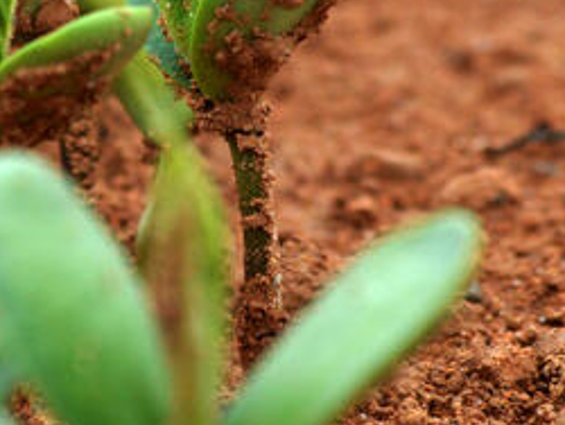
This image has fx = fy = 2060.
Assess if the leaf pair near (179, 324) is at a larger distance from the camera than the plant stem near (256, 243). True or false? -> false
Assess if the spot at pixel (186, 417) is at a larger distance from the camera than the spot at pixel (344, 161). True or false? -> false
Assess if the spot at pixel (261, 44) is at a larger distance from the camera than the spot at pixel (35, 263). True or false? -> true
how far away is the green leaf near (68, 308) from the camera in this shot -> ~150 millimetres
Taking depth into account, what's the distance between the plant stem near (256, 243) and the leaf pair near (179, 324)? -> ~62 millimetres
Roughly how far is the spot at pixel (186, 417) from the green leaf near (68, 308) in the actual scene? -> ~12 millimetres
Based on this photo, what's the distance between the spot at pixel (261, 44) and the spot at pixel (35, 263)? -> ~52 millimetres
